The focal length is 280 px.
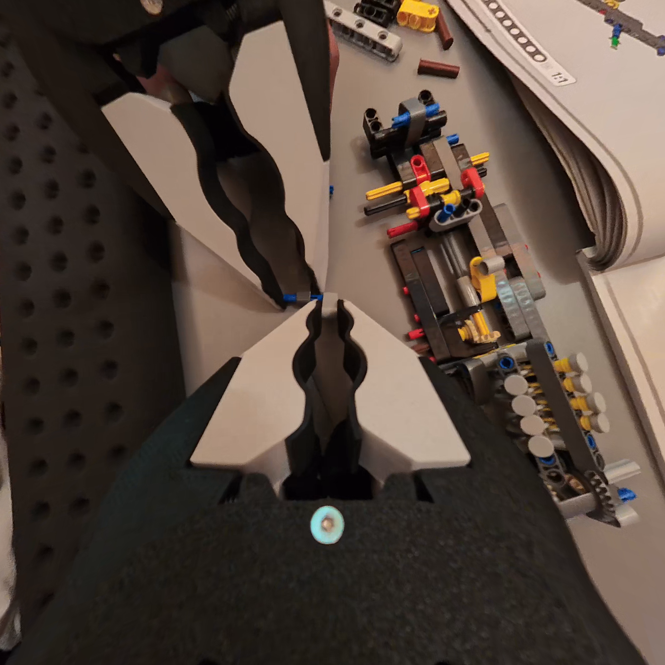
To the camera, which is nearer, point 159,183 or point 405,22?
point 159,183

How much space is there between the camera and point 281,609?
0.040m

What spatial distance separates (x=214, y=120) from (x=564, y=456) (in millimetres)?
234

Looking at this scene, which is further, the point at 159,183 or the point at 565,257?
the point at 565,257

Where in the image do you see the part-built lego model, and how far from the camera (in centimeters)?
[468, 287], 14.4 centimeters

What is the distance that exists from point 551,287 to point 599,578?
0.474 feet

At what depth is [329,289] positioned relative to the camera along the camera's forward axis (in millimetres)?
161

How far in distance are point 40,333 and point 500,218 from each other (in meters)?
0.255

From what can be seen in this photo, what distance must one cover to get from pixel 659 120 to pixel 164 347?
0.877 ft

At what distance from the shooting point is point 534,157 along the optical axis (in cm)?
15.6

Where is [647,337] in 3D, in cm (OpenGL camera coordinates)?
(15.6, -0.2, -13.8)

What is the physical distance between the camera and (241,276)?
0.517ft

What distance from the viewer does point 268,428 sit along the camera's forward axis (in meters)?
0.071

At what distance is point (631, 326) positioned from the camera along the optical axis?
0.140 metres

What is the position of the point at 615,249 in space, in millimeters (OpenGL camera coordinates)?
(131, 39, -129)

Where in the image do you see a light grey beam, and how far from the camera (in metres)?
[363,34], 0.164 metres

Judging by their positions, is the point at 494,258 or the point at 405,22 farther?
the point at 405,22

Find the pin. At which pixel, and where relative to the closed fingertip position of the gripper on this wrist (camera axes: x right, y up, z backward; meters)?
(289,297), offset (-0.023, 0.004, -0.004)

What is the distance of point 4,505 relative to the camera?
0.191 m

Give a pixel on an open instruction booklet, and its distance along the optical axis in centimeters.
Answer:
[593,126], 12.8 centimeters

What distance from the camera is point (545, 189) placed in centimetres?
15.4
